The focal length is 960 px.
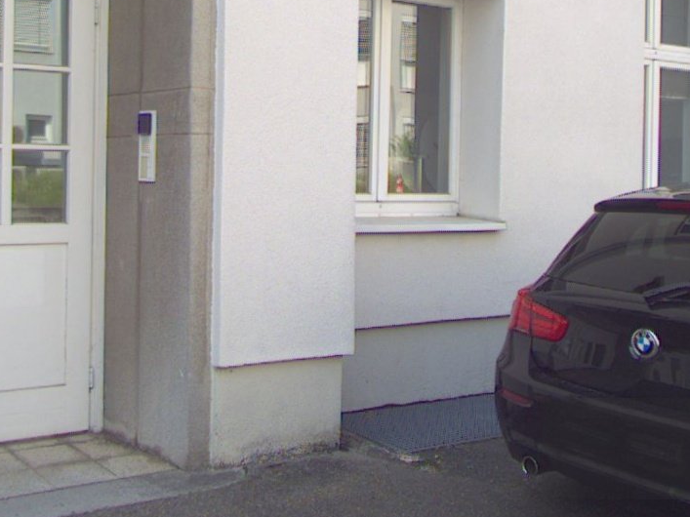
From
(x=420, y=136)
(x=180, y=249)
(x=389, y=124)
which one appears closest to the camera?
(x=180, y=249)

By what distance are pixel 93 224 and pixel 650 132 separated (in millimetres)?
5820

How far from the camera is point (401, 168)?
6998 millimetres

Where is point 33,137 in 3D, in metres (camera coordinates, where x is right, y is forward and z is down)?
(-1.57, 4.67, -0.58)

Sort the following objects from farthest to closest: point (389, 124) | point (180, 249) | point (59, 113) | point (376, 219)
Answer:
point (389, 124), point (376, 219), point (59, 113), point (180, 249)

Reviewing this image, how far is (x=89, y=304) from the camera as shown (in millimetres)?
4931

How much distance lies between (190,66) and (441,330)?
2544 millimetres

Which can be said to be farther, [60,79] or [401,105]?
[401,105]

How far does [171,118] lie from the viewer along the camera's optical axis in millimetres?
4367

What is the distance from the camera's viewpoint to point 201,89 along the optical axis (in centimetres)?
437

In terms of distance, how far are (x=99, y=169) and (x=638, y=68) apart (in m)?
4.73

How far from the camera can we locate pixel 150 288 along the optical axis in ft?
14.9

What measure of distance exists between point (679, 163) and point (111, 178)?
5433 millimetres

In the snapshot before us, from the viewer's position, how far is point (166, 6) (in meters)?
4.41

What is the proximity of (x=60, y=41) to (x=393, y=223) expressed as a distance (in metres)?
2.19

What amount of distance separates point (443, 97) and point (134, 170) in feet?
8.59

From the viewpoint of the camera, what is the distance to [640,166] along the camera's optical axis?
7.88m

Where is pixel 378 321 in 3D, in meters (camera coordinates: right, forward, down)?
(0.18, 5.84, 0.35)

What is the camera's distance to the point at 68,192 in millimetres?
4812

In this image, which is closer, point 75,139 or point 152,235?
point 152,235

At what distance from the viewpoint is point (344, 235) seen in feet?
16.1

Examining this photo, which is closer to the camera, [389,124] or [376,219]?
[376,219]

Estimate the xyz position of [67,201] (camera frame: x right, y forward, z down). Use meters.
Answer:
(-1.42, 4.79, -0.27)
